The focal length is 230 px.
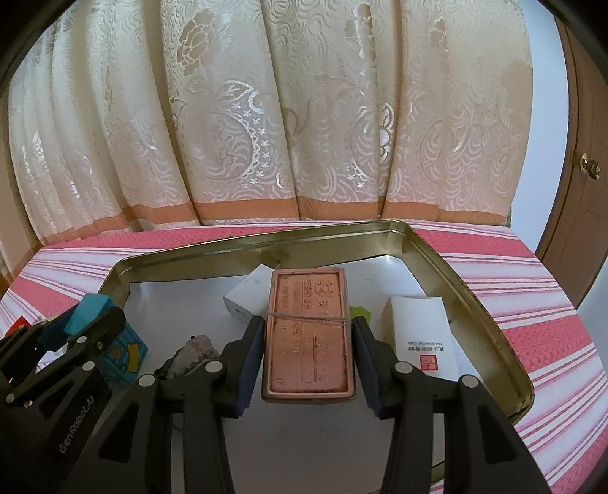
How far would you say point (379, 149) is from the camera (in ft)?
0.831

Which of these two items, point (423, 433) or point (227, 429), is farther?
point (227, 429)

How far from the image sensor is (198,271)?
8.26 inches

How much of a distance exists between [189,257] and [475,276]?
306mm

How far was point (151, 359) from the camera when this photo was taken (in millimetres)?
147

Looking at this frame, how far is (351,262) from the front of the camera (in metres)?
0.231

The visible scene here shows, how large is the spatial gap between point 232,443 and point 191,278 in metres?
0.158

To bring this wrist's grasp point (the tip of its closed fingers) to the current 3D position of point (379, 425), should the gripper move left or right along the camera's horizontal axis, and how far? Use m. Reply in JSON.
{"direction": "right", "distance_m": 0.043}

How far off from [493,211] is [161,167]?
525 mm

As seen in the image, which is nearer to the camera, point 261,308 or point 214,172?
point 261,308

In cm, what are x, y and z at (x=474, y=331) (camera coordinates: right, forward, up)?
(11.7, 12.6, -4.9)

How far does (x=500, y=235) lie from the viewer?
0.940 ft

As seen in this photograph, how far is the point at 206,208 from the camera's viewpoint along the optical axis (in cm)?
31.9

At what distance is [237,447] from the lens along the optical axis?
0.102 metres

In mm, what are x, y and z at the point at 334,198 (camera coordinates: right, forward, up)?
(38, 303, 85)

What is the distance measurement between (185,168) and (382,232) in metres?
0.272

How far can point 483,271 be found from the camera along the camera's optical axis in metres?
0.223

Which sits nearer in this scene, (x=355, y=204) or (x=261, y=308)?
(x=261, y=308)

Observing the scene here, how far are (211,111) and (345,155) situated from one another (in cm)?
17.6

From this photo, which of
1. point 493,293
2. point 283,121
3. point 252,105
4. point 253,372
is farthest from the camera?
point 283,121

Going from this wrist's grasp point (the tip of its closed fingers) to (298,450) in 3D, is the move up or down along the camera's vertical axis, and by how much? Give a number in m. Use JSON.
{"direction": "down", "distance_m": 0.072}

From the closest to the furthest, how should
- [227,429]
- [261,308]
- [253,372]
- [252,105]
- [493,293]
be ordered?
[253,372]
[227,429]
[261,308]
[493,293]
[252,105]

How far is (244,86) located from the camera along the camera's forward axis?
0.201m

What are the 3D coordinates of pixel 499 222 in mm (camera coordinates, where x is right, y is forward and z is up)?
(346, 307, 70)

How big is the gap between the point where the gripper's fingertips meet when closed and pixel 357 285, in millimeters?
91

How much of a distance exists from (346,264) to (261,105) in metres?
0.202

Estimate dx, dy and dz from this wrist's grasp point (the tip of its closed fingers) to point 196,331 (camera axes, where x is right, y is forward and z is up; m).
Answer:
(-0.091, 0.042, -0.021)
